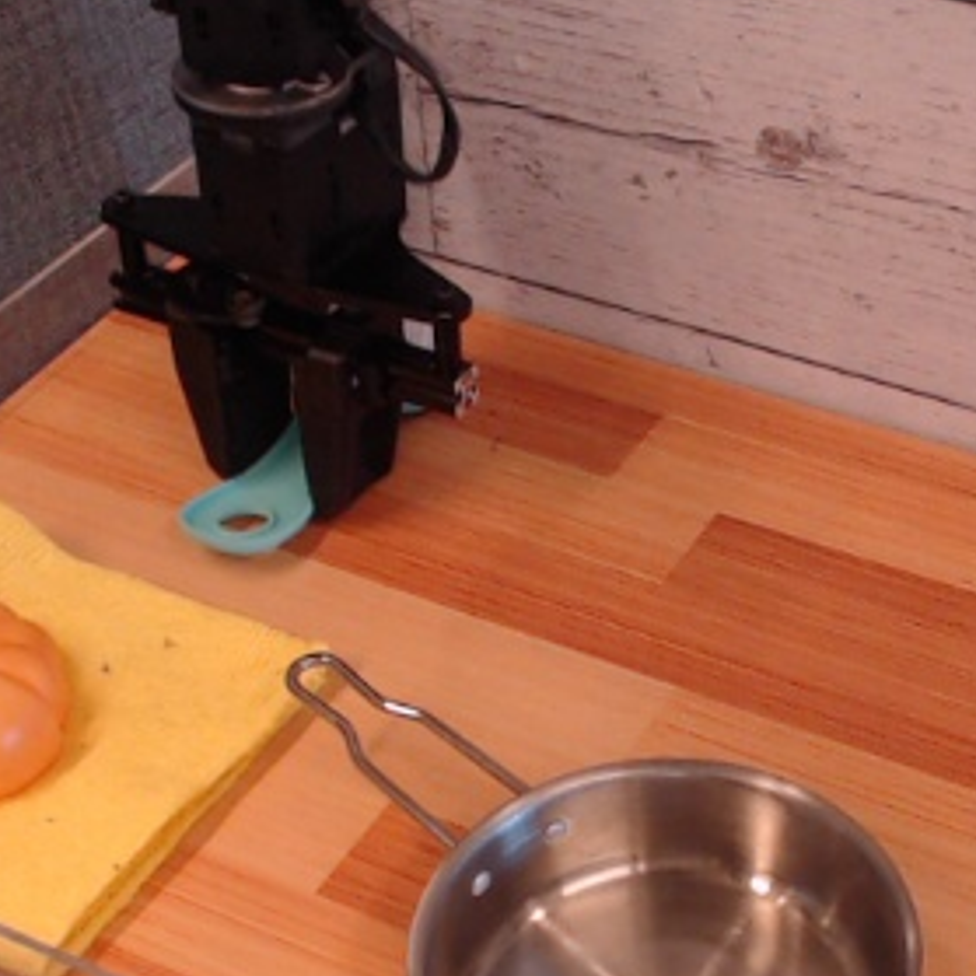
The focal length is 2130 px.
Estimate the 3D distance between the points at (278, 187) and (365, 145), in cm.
3.0
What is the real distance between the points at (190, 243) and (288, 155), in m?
0.045
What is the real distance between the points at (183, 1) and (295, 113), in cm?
3.3
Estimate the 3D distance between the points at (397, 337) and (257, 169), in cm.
5.2
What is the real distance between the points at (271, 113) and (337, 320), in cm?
6.3
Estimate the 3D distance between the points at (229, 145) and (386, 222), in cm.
4.8
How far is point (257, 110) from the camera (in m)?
0.466
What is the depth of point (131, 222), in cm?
51.8
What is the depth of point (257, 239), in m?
0.496
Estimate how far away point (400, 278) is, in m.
0.499
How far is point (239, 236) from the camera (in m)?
0.498
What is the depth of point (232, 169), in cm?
48.7
